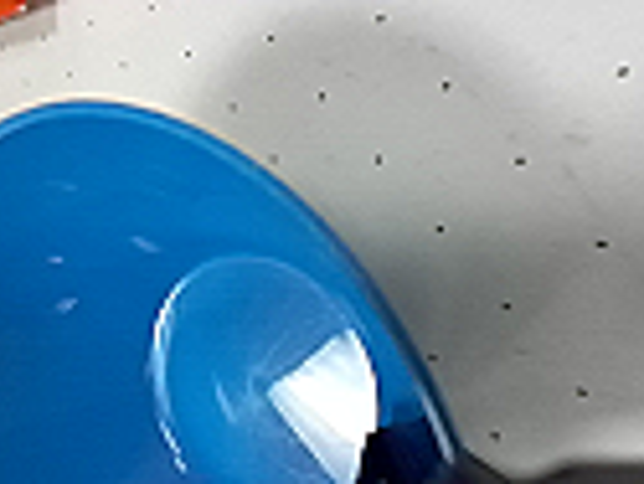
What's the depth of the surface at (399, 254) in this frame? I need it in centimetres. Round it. 13cm, roughly.
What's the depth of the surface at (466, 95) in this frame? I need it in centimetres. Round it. 12cm, roughly.
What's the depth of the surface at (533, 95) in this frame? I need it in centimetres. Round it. 11cm, roughly.
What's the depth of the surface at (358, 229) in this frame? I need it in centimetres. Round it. 13cm, roughly.
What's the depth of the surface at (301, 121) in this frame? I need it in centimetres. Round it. 14cm, roughly.
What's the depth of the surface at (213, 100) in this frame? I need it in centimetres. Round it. 16cm, roughly.
